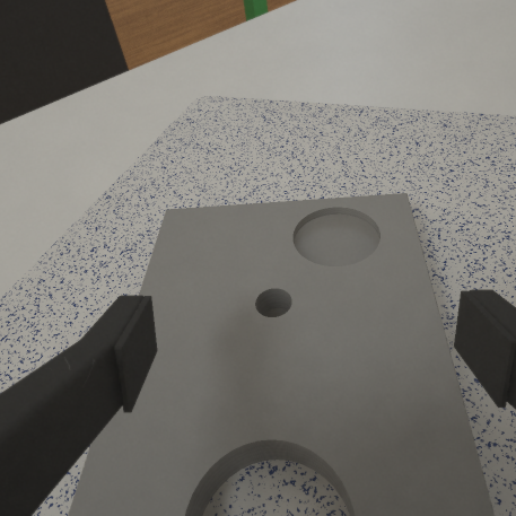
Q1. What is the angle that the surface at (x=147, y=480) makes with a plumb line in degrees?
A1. 90°

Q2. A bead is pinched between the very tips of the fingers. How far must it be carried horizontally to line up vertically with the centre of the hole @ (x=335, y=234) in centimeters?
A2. 7 centimetres

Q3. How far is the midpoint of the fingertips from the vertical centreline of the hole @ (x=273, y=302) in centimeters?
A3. 4 centimetres

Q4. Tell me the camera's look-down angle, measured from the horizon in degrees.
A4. 45°

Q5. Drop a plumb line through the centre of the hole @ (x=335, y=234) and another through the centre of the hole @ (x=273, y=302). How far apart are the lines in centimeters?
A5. 5 centimetres

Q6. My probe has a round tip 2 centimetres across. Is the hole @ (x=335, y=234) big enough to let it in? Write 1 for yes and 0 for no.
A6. 1

